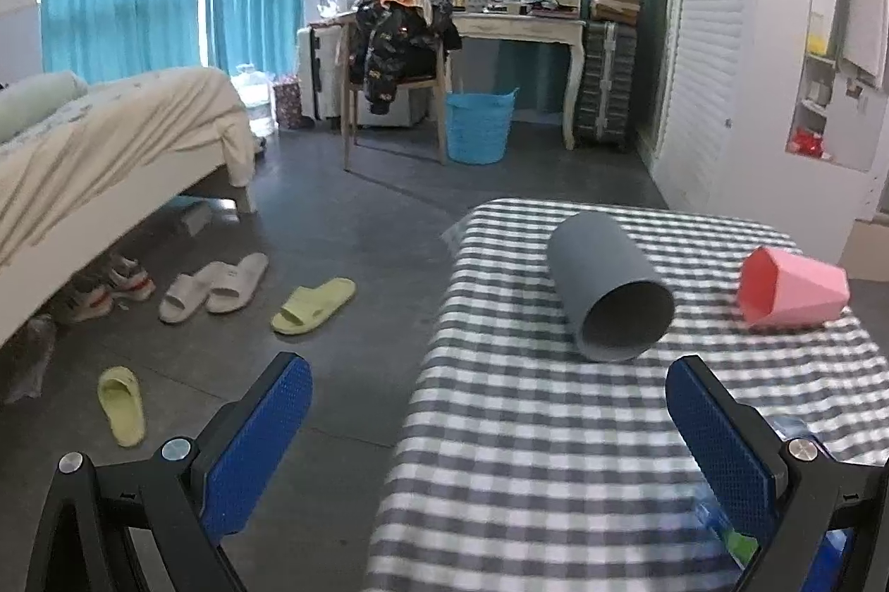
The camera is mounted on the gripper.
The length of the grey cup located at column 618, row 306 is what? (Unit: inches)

4.5 inches

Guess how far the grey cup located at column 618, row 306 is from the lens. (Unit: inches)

12.5 inches

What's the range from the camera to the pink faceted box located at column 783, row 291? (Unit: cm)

28.3 centimeters

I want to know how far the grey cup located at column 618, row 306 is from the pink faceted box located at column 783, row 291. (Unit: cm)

13.9 centimeters

